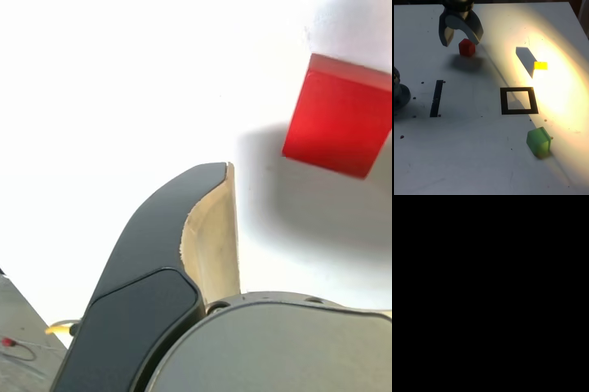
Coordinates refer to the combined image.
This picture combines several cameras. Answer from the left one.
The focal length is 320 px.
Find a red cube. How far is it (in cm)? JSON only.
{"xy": [343, 114], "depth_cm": 13.1}
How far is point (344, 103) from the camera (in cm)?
12.8
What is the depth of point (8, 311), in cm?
200.6
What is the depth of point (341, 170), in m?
0.145
